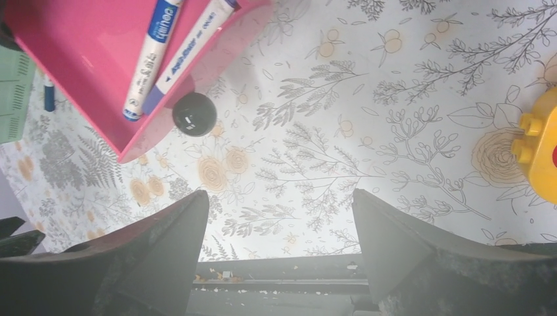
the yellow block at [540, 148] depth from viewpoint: 14.7 cm
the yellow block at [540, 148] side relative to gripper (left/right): right
